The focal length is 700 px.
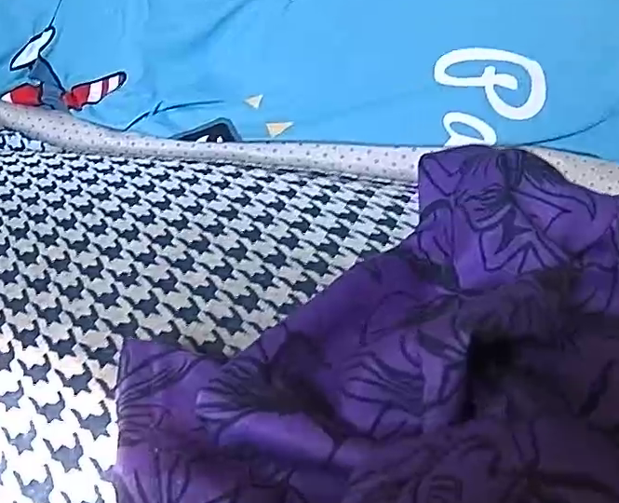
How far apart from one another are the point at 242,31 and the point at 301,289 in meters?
0.273

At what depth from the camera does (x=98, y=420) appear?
28.1 centimetres

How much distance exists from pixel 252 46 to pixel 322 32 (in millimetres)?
58

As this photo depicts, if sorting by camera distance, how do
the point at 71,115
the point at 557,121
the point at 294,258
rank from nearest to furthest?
the point at 294,258 → the point at 557,121 → the point at 71,115

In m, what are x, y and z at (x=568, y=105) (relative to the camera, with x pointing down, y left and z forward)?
(-0.114, -0.191, 0.486)

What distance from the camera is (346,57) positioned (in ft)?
1.740

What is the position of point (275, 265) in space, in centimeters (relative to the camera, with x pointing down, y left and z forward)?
(0.8, 2.0, 40.0)

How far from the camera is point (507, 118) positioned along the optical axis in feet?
1.623

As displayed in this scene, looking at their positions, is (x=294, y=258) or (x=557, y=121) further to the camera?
(x=557, y=121)

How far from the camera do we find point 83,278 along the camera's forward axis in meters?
0.389

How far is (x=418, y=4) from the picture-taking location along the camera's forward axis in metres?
0.519

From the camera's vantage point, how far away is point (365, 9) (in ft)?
1.734

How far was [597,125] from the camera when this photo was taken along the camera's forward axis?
0.485 meters

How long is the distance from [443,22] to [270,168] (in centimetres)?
17.8

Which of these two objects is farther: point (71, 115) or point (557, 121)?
point (71, 115)

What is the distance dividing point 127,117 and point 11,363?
0.983ft

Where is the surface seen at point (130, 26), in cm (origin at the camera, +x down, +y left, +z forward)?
(-20.4, 15.3, 58.1)

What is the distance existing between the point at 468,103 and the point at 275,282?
0.222 metres

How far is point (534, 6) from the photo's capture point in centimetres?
49.4

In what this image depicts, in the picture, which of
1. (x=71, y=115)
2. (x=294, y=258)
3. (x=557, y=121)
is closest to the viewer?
(x=294, y=258)

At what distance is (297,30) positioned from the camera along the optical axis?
1.775 feet

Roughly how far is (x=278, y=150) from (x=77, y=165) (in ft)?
0.540
